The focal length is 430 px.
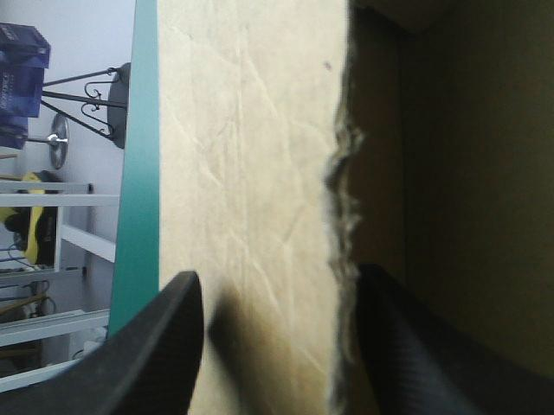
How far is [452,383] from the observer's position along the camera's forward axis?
0.064 meters

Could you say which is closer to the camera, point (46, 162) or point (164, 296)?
point (164, 296)

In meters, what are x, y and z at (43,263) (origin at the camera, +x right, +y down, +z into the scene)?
(-1.595, 0.537, 3.003)

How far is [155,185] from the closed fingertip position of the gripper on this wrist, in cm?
43.9

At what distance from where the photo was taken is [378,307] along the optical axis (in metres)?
0.097

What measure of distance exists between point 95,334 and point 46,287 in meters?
1.130

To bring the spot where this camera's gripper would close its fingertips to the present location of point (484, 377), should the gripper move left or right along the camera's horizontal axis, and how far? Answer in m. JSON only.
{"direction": "right", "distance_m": 0.030}

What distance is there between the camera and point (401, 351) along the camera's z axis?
0.272ft

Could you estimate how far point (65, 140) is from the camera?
310.6cm

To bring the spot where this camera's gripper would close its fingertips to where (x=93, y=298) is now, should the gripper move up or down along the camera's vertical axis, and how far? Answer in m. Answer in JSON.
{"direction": "down", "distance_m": 0.667}

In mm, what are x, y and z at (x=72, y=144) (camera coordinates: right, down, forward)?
(-1399, -289, 3002)

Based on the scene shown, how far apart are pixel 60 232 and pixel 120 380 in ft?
9.959

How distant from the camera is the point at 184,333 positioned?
3.93 inches

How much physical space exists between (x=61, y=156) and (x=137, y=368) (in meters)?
3.427

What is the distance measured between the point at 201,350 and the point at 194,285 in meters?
0.020

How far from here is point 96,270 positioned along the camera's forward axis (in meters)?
2.658

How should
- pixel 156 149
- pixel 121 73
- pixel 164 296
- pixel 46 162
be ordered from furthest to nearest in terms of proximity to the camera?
pixel 46 162, pixel 121 73, pixel 156 149, pixel 164 296

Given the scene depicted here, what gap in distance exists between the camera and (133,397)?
0.068m

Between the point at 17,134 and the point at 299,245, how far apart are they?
248.6cm

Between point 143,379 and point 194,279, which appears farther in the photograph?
point 194,279

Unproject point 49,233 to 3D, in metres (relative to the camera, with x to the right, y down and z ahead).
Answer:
(-1.513, 0.324, 2.924)

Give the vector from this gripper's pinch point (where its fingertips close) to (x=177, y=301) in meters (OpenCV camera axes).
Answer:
(-0.023, -0.005, -0.023)

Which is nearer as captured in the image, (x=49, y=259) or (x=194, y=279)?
(x=194, y=279)

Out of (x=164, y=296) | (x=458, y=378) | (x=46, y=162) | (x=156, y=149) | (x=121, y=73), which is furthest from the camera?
(x=46, y=162)

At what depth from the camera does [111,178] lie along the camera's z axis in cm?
250.9

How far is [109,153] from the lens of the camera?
99.88 inches
